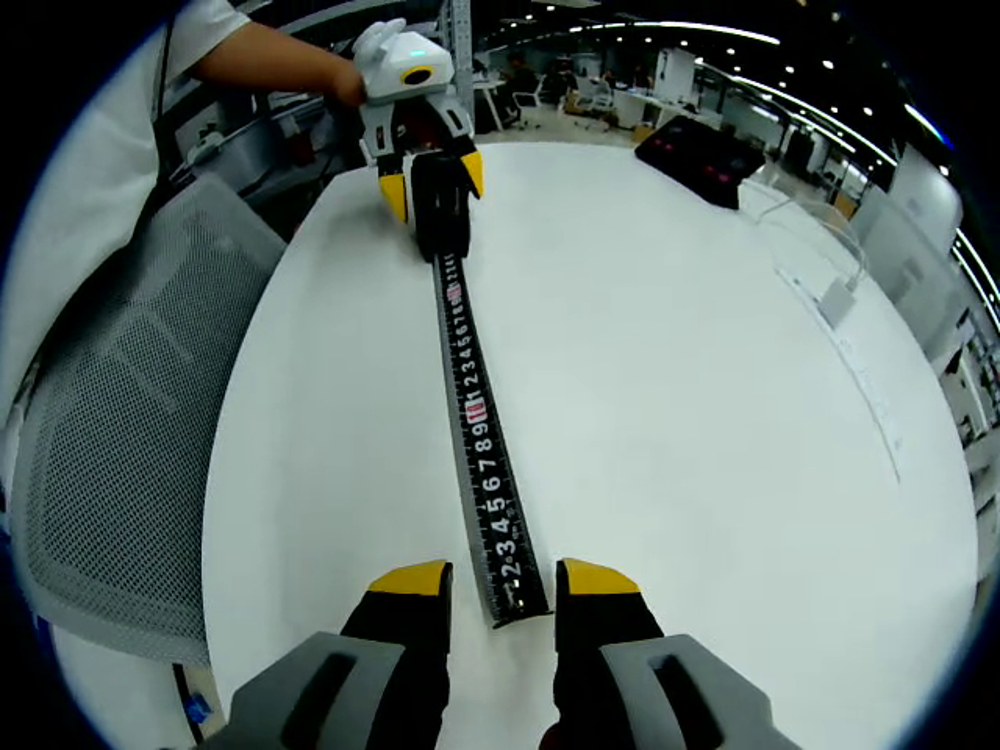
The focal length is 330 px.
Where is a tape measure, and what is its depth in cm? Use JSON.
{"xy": [505, 563], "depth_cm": 12.7}
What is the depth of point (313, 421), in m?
0.174
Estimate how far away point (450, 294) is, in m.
0.225
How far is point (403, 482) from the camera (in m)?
0.156
